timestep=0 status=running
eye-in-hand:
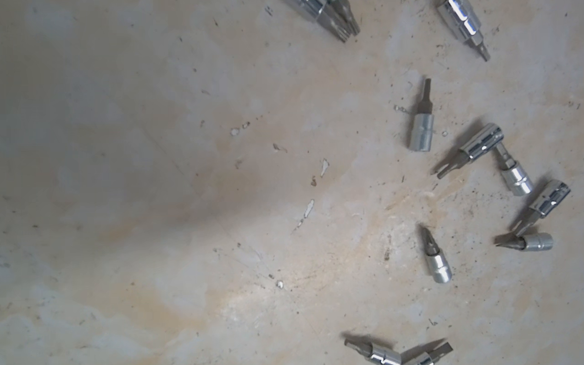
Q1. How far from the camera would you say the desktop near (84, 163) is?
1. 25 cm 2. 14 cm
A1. 2.

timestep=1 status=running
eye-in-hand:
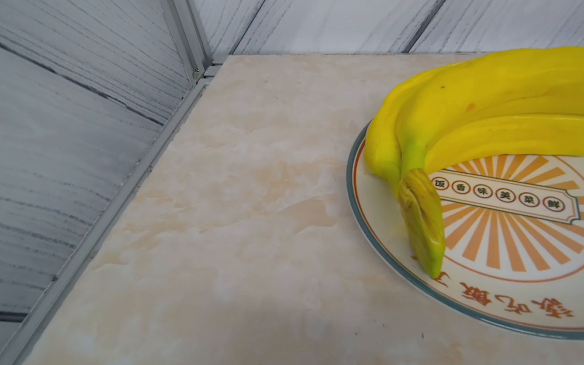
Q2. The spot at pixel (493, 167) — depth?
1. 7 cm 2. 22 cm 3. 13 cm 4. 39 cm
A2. 2.

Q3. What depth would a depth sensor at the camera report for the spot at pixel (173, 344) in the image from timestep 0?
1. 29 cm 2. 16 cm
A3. 2.

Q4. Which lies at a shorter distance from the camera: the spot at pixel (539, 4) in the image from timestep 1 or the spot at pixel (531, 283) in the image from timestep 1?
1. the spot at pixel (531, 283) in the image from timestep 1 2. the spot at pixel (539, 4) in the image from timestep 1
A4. 1.

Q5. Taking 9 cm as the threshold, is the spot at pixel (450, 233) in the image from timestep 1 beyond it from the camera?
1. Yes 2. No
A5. 1.

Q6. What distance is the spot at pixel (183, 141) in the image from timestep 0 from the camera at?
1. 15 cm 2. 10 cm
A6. 1.

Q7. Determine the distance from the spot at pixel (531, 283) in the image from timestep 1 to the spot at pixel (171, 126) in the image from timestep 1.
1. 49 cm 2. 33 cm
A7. 2.

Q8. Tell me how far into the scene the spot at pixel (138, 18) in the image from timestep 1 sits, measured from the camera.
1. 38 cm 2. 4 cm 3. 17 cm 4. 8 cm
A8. 1.

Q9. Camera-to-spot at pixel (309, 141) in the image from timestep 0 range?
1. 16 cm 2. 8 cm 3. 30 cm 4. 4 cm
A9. 1.

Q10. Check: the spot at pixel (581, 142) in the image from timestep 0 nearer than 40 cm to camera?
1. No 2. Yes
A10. 2.

